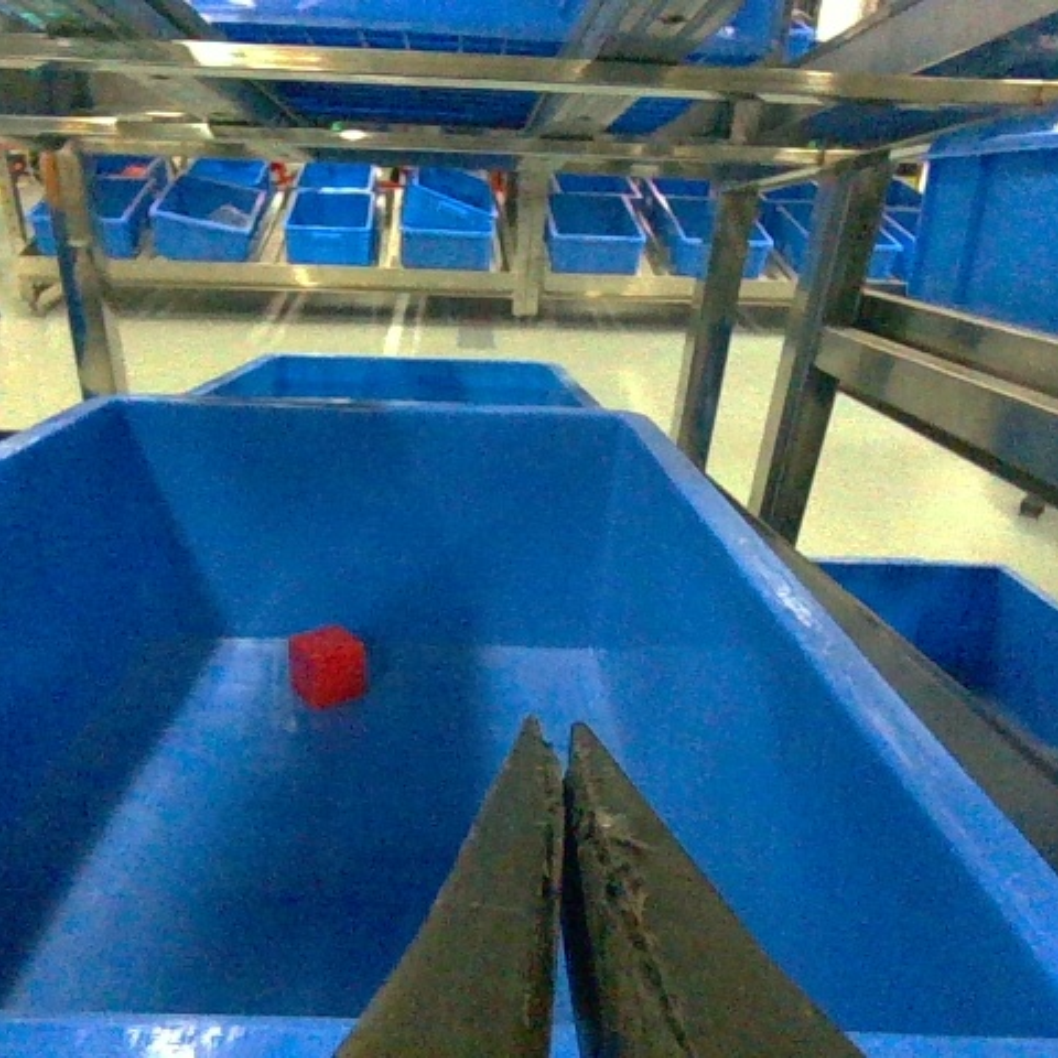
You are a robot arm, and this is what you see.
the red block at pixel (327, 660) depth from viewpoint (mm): 531
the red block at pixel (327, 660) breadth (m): 0.045
